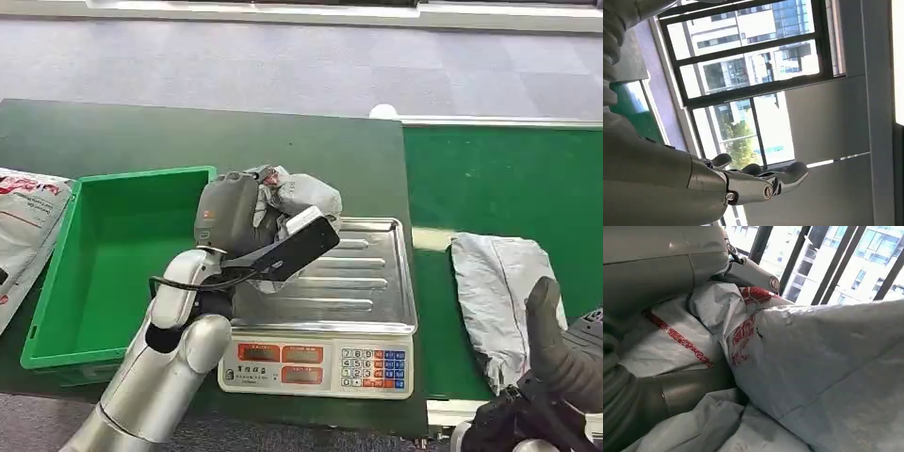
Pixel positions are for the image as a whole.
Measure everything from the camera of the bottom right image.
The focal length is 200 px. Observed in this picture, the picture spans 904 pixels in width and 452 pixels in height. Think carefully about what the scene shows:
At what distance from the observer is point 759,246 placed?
3.217 m

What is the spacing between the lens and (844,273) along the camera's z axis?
272.1 centimetres

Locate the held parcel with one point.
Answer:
(843, 377)

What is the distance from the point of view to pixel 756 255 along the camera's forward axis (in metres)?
3.255

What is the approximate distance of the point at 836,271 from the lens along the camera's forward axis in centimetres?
274.7
